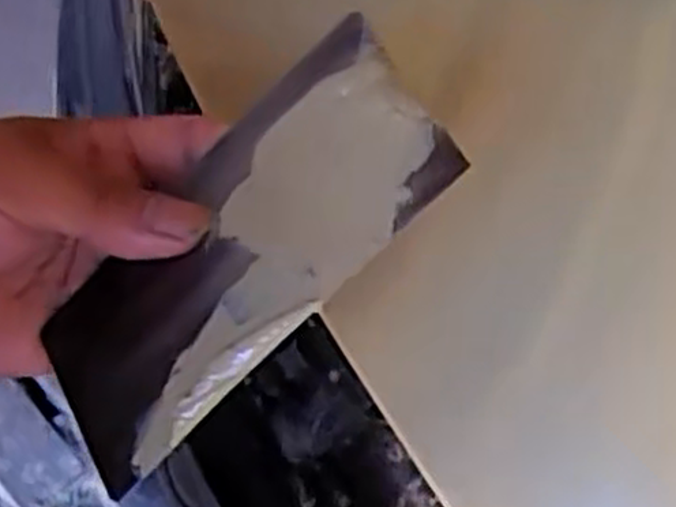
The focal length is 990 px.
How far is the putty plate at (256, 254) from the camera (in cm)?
28.0
